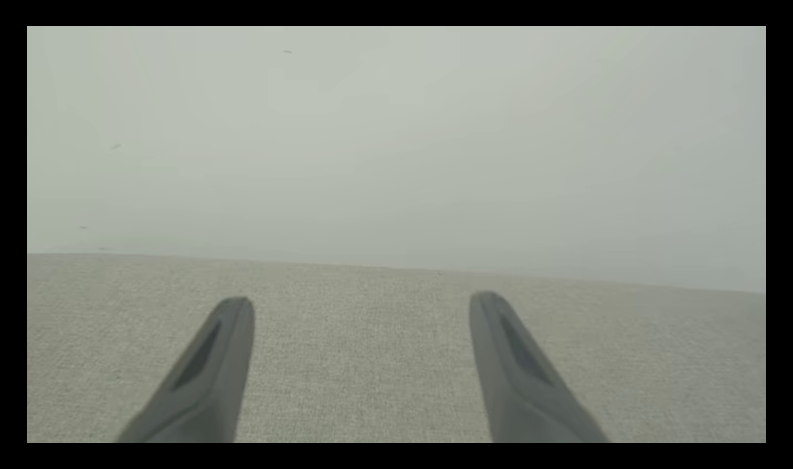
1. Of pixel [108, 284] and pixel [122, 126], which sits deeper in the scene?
pixel [122, 126]
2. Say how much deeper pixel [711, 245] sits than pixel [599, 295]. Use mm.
224
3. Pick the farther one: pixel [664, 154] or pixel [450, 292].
pixel [664, 154]
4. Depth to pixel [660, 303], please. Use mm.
460
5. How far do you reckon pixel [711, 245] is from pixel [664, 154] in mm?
146
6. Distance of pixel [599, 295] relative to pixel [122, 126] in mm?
559
